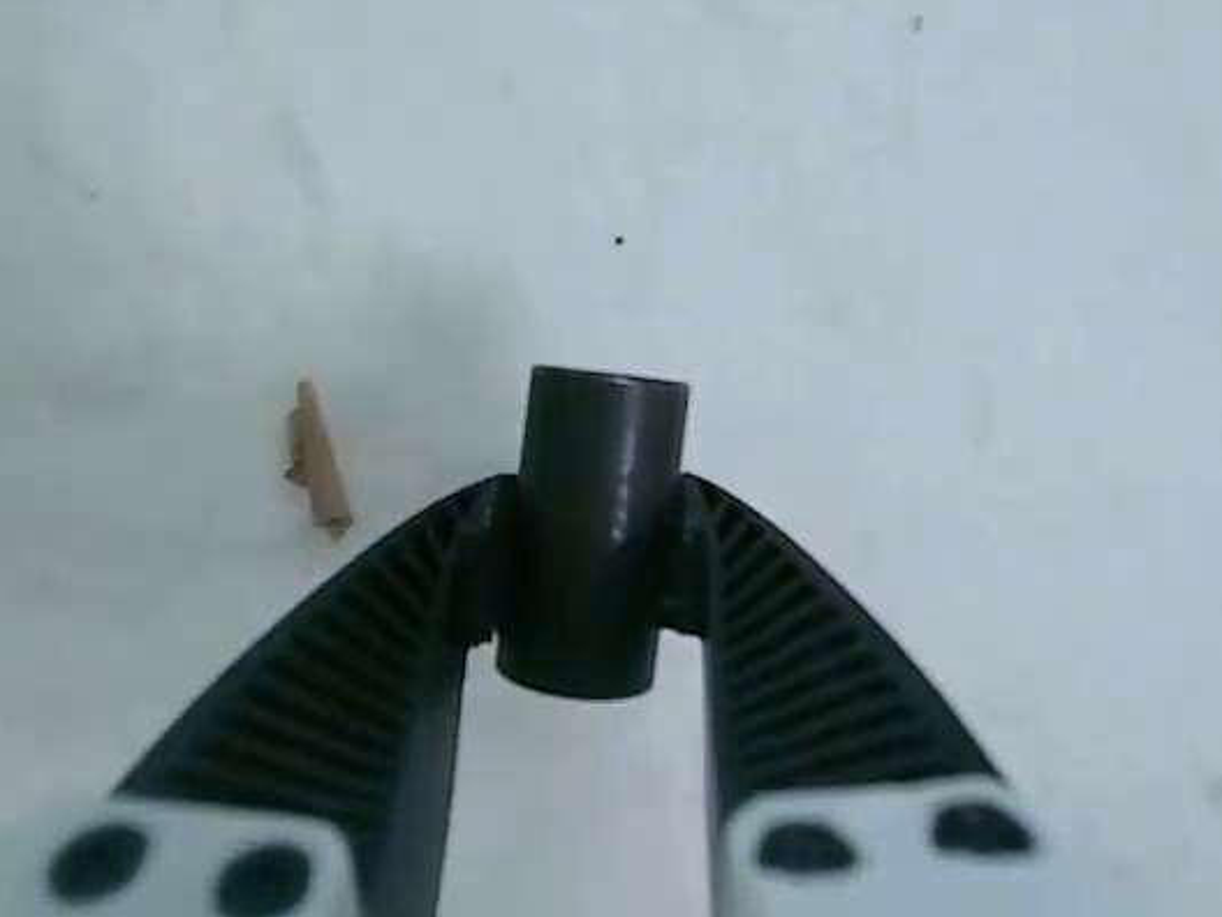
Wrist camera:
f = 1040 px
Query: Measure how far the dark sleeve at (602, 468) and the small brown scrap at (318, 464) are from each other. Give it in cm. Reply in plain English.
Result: The dark sleeve at (602, 468) and the small brown scrap at (318, 464) sit about 5.1cm from each other.
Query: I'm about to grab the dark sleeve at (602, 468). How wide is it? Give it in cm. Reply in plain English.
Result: The dark sleeve at (602, 468) has a width of 1.8cm.
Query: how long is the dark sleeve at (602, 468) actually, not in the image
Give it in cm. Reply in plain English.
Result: The longest measurement of the dark sleeve at (602, 468) is around 3.7cm.
